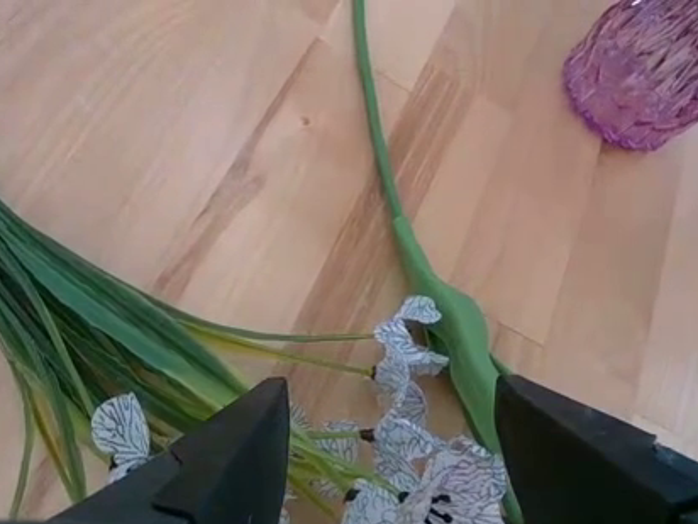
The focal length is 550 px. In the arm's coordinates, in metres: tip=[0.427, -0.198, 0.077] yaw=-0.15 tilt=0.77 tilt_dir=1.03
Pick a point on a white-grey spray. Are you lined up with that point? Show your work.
White-grey spray: at (426, 519)
Going straight down, the gripper lands at: (295, 442)
Gap right in the image ≈ 0.036 m
Gap up in the image ≈ -0.022 m
Image right, in the arm's axes = (cos(yaw), sin(yaw)) = (cos(-0.15), sin(-0.15)) = (0.989, -0.149)
Image up, in the arm's axes = (-sin(yaw), cos(yaw)) = (0.149, 0.989)
Move = gap right * image right + gap up * image up = 0.036 * (0.989, -0.149) + (-0.022) * (0.149, 0.989) = (0.032, -0.027) m
Goal = tip + move = (0.427, -0.198) + (0.032, -0.027) = (0.459, -0.225) m
Length of the move = sqrt(0.032^2 + (-0.027)^2) = 0.042 m
Lined up (within 0.02 m)? 0.042 >= 0.02, so no
